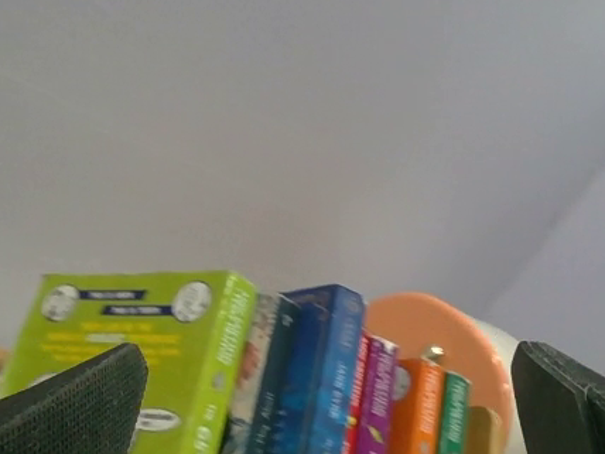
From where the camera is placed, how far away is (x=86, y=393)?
11.8 cm

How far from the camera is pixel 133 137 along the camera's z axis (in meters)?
0.508

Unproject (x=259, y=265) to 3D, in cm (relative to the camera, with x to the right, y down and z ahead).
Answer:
(-4.4, 4.2, 65.8)

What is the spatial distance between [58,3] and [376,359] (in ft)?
1.026

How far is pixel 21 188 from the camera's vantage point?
48.4cm

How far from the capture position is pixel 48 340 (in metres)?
0.341

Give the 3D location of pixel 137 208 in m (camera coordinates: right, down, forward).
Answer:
(-0.140, -0.015, 0.545)

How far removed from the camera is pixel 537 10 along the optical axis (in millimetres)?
670

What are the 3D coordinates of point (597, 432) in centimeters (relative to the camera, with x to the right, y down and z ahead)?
(4.7, 3.3, 9.2)

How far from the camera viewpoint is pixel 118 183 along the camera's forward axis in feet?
1.715

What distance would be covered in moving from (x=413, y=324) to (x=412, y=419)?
26.5 cm

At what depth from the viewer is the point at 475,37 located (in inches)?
25.27

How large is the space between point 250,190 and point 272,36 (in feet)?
0.475

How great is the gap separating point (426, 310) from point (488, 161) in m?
0.254

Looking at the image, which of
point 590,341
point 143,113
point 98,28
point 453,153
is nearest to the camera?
point 98,28

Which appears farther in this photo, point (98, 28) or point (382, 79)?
point (382, 79)

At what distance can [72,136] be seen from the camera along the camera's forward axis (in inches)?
19.00

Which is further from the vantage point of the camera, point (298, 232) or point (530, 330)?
point (530, 330)

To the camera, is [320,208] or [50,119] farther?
[320,208]

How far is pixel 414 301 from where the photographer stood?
62.2 cm

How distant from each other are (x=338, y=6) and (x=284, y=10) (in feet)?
0.171

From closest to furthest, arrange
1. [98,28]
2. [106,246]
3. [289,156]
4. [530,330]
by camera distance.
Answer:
[98,28], [106,246], [289,156], [530,330]

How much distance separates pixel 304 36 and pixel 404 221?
0.946ft
